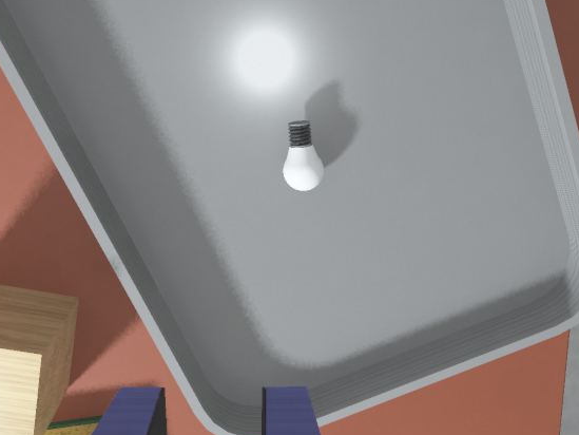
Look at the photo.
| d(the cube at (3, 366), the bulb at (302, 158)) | 176 mm |
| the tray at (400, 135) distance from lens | 306 mm |
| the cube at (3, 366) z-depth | 267 mm |
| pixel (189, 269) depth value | 321 mm |
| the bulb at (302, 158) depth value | 287 mm |
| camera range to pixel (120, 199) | 306 mm |
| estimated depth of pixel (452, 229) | 324 mm |
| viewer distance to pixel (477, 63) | 297 mm |
